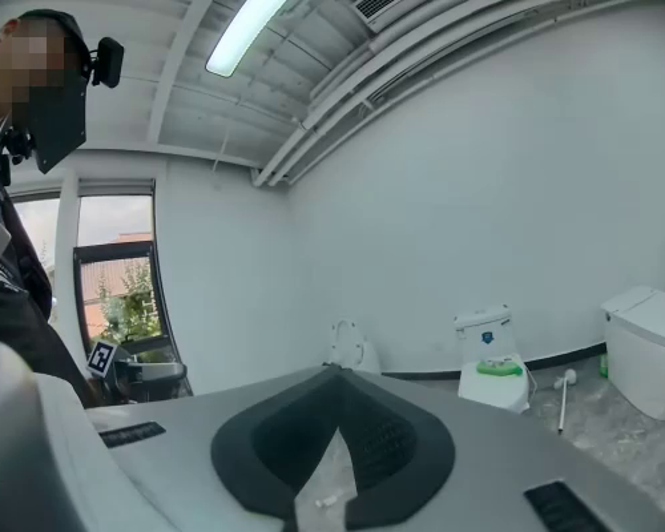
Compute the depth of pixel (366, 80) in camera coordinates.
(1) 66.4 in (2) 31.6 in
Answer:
(1)
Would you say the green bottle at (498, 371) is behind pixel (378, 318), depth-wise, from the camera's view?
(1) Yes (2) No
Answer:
(2)
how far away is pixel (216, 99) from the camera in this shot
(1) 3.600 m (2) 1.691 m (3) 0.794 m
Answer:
(2)
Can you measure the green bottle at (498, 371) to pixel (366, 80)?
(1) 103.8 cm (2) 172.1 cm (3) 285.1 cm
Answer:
(3)
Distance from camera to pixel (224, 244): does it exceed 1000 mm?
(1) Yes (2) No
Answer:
(1)
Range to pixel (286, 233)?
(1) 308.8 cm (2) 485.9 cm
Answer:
(1)
